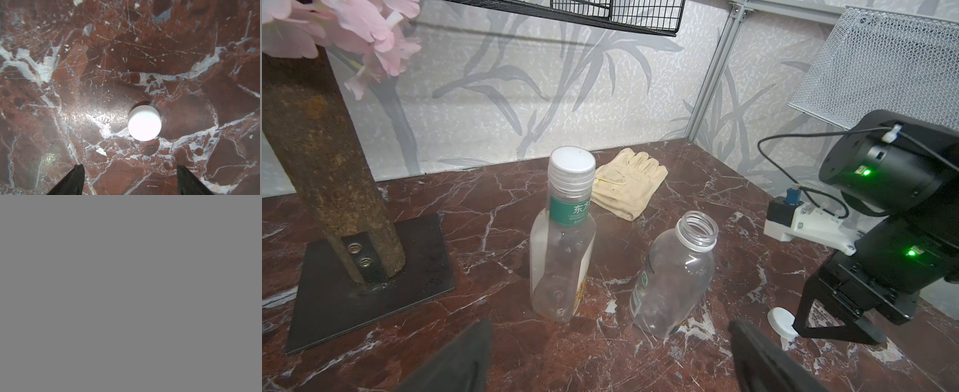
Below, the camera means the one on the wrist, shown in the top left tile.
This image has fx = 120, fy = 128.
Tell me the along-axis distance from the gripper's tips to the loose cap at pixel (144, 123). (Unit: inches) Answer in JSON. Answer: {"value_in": 1.9}
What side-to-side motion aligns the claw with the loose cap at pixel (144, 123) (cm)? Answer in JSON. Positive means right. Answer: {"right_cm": 1.7}
